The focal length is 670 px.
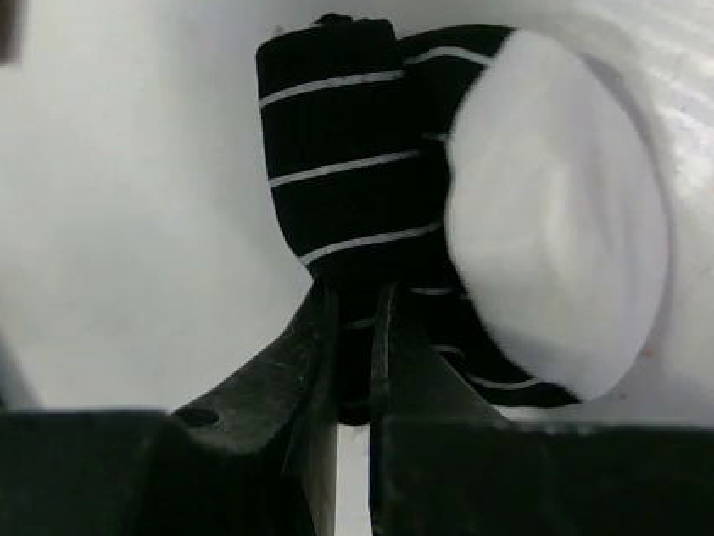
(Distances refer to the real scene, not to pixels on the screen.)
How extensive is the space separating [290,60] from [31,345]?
0.286 meters

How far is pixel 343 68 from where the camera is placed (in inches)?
5.15

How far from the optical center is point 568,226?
0.360 ft

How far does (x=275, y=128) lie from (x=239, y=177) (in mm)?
77

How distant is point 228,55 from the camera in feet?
0.658

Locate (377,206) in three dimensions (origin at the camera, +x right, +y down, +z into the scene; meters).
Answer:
(0.004, -0.012, 0.130)

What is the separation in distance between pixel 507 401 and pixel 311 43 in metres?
0.081

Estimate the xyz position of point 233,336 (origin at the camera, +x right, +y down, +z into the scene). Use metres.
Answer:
(-0.041, 0.023, 0.229)

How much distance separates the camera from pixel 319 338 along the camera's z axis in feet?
0.350

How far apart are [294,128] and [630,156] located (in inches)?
2.52

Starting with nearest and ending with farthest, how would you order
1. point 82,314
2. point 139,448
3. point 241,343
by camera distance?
point 139,448
point 241,343
point 82,314

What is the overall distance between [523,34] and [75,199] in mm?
231

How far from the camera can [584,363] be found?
11.8 centimetres

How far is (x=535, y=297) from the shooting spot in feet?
0.377

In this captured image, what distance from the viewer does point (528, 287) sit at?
11.5 centimetres

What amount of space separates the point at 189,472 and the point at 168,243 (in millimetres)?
215

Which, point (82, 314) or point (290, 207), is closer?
point (290, 207)

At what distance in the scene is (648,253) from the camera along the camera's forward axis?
116 millimetres

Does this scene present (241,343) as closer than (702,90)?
No

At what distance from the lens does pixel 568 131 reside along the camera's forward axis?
111 mm

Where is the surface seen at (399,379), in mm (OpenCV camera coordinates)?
(6, 15, 90)

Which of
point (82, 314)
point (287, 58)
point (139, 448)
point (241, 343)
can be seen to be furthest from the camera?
point (82, 314)

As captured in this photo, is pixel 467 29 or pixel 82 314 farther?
pixel 82 314
